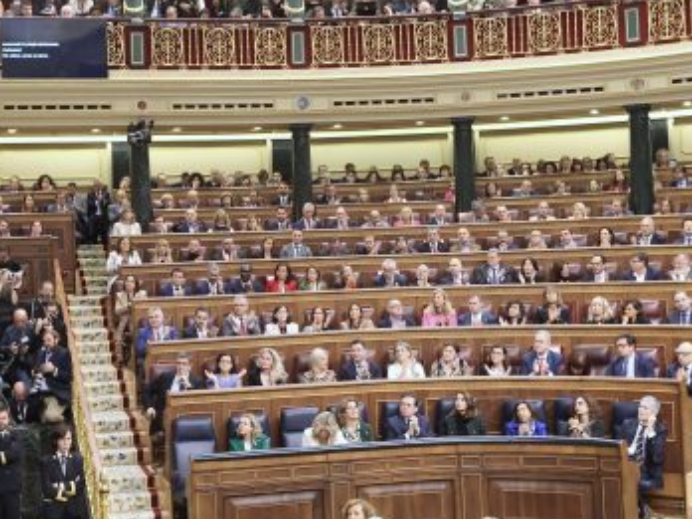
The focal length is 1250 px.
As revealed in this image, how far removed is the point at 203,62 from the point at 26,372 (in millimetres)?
7292

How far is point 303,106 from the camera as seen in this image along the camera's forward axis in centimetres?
1704

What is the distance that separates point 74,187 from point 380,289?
748 cm

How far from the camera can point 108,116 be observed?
1622 centimetres

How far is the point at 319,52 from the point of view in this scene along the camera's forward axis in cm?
1725

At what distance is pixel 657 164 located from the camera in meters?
17.7

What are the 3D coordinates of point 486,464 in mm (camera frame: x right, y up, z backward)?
(910, -1336, -8302)

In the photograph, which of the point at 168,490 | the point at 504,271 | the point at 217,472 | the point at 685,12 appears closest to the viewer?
the point at 217,472

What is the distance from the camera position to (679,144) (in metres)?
18.9

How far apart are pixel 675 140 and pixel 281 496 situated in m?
12.5

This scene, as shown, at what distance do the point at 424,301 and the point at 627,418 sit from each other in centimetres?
315

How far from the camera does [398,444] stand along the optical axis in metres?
8.17

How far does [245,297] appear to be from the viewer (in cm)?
1104

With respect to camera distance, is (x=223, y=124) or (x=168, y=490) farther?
(x=223, y=124)

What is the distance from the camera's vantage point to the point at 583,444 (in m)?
8.10

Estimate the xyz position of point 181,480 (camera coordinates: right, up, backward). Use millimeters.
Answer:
(-1119, -1507, -8513)

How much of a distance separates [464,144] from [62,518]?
32.3ft

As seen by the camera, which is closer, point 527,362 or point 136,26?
point 527,362

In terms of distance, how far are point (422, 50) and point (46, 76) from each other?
16.9ft

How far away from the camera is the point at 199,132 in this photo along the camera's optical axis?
18226 mm

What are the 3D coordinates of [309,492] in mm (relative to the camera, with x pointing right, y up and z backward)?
(-238, -1490, -8057)

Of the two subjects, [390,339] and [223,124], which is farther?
[223,124]

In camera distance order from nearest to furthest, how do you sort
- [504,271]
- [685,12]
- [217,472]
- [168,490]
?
[217,472], [168,490], [504,271], [685,12]
